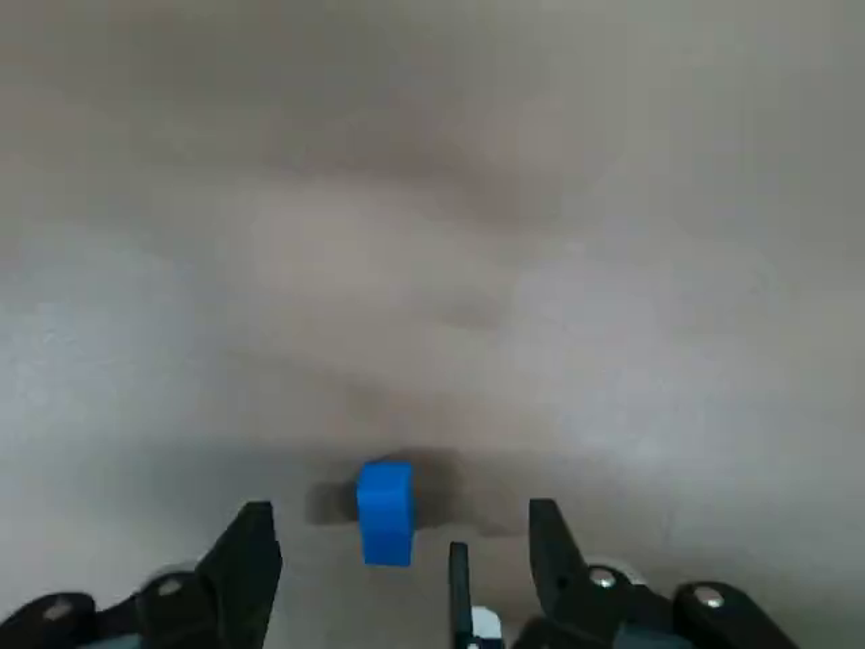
the blue cube axial distance ahead of gripper (cm): 4.0
gripper lateral delta to the blue cube (cm): 1.0 left
